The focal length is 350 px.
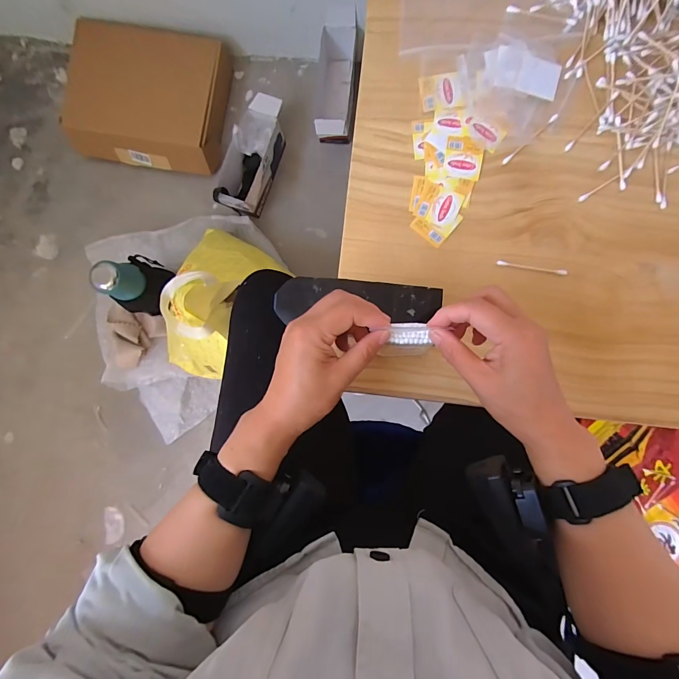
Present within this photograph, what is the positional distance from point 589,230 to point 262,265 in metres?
0.558

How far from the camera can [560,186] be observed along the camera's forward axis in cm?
36.9

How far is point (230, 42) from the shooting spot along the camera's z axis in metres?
0.900

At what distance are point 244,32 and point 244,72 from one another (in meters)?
0.084

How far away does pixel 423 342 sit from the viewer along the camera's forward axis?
0.298 m

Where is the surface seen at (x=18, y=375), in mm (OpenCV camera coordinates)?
(-862, 98, 937)

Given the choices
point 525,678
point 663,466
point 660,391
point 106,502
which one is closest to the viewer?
point 525,678

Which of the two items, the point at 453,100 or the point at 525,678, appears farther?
the point at 453,100

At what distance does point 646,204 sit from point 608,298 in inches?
4.28

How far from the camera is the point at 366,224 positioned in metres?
0.371

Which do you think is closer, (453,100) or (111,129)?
(453,100)

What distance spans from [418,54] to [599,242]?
279mm

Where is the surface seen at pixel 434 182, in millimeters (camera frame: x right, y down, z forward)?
(102, -168, 372)

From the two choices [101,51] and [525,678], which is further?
[101,51]

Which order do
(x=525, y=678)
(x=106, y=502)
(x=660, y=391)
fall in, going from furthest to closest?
1. (x=106, y=502)
2. (x=660, y=391)
3. (x=525, y=678)

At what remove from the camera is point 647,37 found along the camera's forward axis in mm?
362

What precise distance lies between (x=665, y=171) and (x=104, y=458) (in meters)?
1.252

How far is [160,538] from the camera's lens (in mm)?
246

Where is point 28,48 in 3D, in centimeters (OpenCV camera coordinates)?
(-84.3, -78.9, 94.5)

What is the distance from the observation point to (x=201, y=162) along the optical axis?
892 millimetres

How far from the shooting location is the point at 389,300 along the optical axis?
0.370m

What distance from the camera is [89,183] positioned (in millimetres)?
954

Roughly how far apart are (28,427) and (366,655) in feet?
3.762
